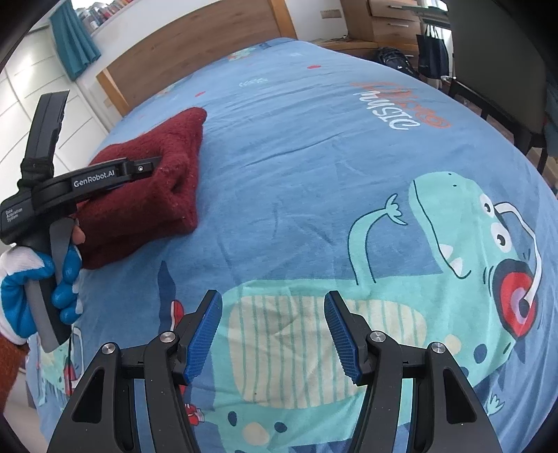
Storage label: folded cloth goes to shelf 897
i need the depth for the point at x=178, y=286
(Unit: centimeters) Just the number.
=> 18.2
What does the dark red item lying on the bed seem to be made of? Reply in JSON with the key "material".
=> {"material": "fabric"}
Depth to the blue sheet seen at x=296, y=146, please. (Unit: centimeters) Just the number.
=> 24.8
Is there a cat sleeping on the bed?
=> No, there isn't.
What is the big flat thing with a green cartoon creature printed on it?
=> a bed sheet
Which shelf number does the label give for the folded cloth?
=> shelf 897
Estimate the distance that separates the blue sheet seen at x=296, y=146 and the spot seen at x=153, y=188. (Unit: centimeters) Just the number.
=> 17.0
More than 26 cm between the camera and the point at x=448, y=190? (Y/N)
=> N
